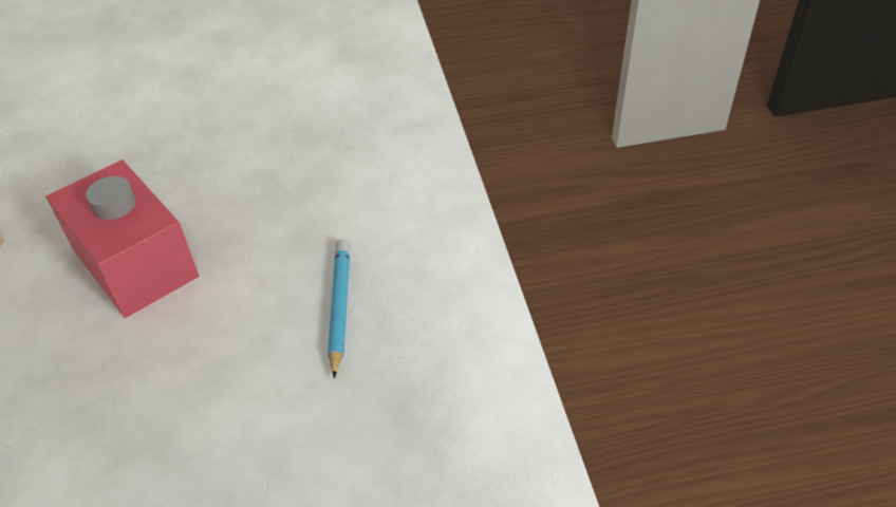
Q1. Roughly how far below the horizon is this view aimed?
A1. 47 deg

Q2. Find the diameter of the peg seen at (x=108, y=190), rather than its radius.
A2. 0.027 m

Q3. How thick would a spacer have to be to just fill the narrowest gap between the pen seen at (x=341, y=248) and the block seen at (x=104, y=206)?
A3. 0.091 m

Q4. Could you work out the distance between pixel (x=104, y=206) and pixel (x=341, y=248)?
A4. 0.151 m

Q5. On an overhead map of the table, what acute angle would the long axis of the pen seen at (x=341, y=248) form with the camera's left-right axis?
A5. 88 deg

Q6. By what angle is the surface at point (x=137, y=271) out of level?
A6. 90 deg

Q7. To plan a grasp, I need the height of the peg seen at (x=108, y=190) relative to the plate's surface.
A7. 0.012 m

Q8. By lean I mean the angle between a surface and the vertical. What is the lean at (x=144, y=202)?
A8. 90 deg

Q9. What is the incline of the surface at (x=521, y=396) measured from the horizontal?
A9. 0 deg

